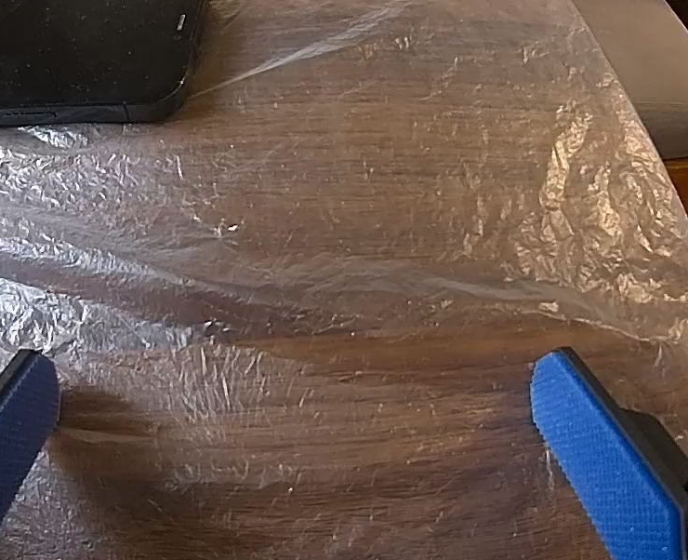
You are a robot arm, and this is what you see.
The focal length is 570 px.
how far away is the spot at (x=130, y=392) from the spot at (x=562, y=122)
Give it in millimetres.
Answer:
They're about 136 mm apart.
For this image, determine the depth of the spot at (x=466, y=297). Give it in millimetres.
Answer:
Approximately 128 mm.
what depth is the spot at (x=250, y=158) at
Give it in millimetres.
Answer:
I'd say 142 mm.
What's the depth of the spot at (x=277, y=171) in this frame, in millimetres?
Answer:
It's 141 mm away.
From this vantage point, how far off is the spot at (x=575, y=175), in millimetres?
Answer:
146 mm from the camera.
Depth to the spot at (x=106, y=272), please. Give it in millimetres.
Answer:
124 mm, roughly.
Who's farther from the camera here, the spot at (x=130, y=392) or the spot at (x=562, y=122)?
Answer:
The spot at (x=562, y=122) is deeper.
